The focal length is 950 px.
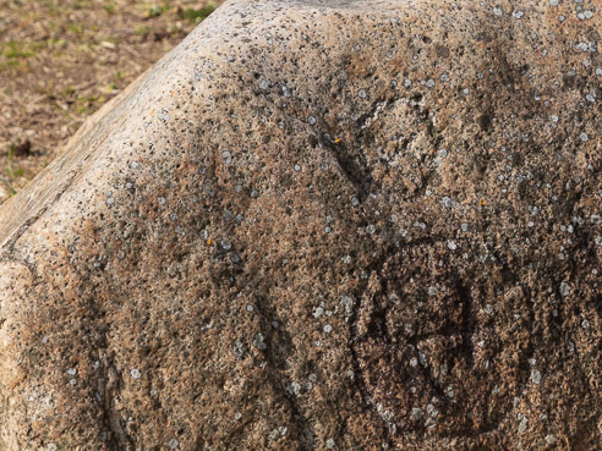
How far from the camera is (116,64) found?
217 inches

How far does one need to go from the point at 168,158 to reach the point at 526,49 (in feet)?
3.62

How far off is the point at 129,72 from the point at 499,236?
3257 mm

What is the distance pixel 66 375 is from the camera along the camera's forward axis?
242cm

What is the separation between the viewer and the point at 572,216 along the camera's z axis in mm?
2733

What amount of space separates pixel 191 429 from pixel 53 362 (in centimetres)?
39

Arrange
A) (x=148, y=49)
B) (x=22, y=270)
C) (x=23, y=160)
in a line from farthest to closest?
(x=148, y=49) > (x=23, y=160) > (x=22, y=270)

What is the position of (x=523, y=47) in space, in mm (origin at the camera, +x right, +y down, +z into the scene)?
(655, -526, 2769)

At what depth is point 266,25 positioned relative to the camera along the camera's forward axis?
2725 mm

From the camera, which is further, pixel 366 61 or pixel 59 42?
pixel 59 42

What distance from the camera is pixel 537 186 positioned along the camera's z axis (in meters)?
2.71

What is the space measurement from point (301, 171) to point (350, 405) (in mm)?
654

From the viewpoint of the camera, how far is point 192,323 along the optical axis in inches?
97.1

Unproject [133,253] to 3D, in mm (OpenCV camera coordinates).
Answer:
(-424, 73, 2435)

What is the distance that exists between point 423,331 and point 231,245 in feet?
1.98

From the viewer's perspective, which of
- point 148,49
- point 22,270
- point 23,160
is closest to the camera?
point 22,270

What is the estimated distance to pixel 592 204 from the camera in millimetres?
2746

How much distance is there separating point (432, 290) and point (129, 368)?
86 cm

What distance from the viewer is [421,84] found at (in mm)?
2692

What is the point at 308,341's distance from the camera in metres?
2.55

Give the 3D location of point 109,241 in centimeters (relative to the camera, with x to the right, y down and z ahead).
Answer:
(-48, 4, 242)

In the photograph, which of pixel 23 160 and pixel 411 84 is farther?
pixel 23 160

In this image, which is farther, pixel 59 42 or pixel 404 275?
pixel 59 42
